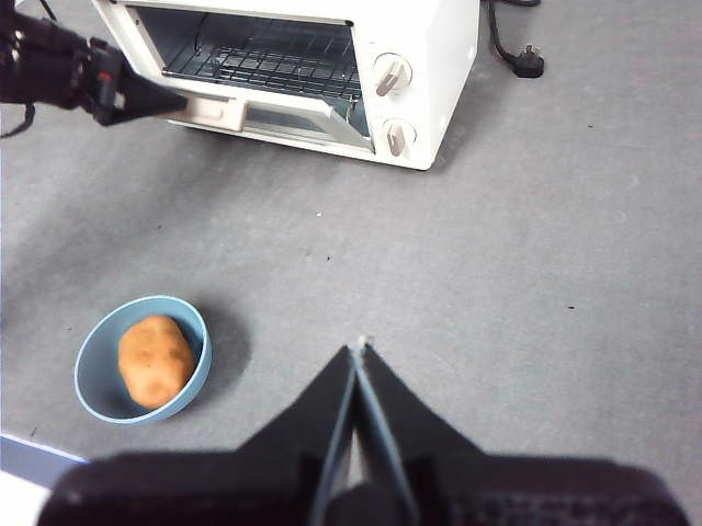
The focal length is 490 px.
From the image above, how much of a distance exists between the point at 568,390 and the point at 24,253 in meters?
0.624

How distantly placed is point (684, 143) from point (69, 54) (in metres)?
0.633

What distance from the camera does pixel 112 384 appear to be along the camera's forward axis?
471mm

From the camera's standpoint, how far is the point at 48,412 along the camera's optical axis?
490 millimetres

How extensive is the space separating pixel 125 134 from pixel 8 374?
0.350 meters

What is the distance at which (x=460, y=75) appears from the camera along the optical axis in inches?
23.01

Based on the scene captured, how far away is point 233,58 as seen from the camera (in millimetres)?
615

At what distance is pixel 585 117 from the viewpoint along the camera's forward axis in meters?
0.602

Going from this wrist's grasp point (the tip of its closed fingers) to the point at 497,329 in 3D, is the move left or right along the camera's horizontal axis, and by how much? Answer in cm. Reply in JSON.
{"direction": "right", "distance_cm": 13.2}

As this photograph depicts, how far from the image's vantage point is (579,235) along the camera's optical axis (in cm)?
51.6

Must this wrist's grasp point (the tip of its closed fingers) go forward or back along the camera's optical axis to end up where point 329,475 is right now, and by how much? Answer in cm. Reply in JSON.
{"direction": "back", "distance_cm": 5.2}

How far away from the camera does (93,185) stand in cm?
64.9

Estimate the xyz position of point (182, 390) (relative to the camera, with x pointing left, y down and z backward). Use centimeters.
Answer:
(15.2, 11.2, -42.7)

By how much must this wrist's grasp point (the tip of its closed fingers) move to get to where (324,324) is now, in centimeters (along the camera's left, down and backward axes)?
(3.6, 3.9, -36.7)

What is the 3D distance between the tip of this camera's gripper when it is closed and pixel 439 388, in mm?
338

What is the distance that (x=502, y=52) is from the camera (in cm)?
66.6

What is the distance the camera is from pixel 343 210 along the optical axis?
0.575 m

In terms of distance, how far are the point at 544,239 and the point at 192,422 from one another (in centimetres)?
39.6

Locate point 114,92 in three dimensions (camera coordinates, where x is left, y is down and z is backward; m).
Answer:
(0.222, -0.153, -0.450)

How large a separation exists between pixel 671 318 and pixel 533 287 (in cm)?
12.2

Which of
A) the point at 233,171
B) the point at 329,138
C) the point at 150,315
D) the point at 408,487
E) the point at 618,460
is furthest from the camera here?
the point at 233,171

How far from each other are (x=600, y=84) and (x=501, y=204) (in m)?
0.230

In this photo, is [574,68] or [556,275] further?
[574,68]

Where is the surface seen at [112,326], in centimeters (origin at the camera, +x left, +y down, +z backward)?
(23.7, 6.2, -47.7)

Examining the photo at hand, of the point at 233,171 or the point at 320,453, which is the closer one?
the point at 320,453

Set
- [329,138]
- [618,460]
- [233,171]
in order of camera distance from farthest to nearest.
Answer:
[233,171], [329,138], [618,460]

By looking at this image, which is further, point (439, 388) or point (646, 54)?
point (646, 54)
